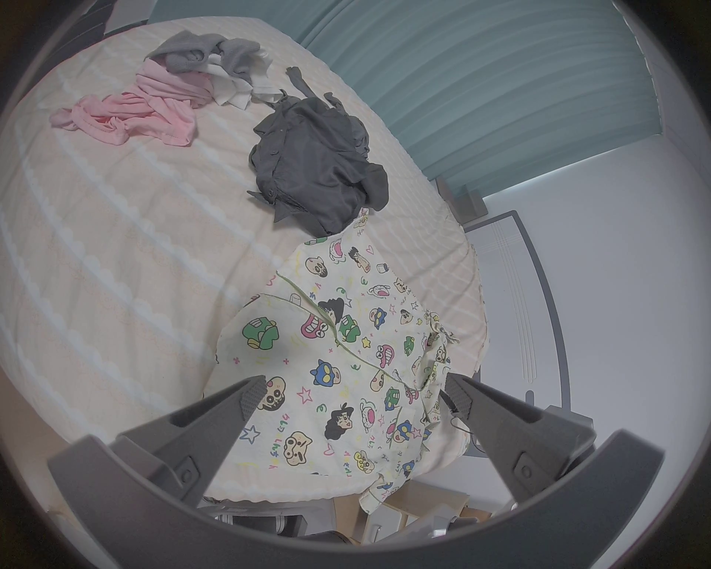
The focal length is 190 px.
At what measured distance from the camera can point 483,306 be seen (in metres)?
0.743

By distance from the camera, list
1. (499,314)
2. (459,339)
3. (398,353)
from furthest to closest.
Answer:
(499,314) → (459,339) → (398,353)

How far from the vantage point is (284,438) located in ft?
0.655

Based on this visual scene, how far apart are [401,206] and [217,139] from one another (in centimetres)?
57.0

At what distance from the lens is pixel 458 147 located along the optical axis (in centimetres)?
109.7

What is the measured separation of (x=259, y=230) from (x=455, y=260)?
759mm

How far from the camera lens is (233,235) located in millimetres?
228

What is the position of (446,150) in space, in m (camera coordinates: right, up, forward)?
(0.673, 0.982, 1.140)

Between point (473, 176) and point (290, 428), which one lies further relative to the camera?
point (473, 176)

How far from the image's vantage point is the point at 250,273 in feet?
0.772

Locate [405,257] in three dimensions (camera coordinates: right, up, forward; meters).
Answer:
(0.147, 0.080, 0.545)

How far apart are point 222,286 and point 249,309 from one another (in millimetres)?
44

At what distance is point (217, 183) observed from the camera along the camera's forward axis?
22.2 centimetres

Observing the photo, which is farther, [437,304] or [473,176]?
[473,176]

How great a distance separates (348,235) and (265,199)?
0.169 meters

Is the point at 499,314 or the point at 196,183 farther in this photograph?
the point at 499,314

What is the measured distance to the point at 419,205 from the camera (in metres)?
0.786

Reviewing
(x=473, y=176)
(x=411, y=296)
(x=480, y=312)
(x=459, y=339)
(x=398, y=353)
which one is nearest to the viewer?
(x=398, y=353)

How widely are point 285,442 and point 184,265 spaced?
0.834 ft

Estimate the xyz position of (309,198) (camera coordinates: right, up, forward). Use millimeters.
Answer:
(-65, 124, 258)

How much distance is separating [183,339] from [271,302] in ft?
0.385

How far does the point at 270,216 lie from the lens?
275 millimetres

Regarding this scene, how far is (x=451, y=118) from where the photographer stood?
925 millimetres
